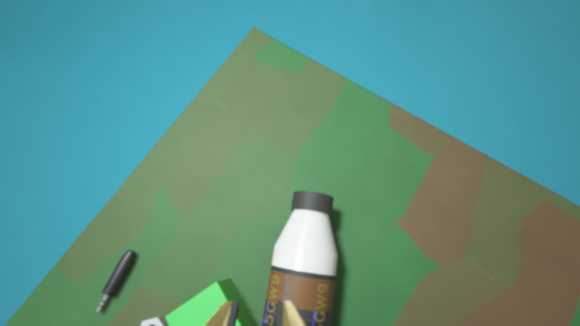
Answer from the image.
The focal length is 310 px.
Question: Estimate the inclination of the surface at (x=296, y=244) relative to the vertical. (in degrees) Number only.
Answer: 65

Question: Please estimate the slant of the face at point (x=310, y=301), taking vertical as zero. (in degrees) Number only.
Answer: 71

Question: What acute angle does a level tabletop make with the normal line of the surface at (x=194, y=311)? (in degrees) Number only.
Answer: 90

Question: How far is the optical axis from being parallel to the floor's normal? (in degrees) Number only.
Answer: 17

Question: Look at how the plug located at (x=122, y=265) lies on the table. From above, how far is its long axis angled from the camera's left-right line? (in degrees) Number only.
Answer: 66

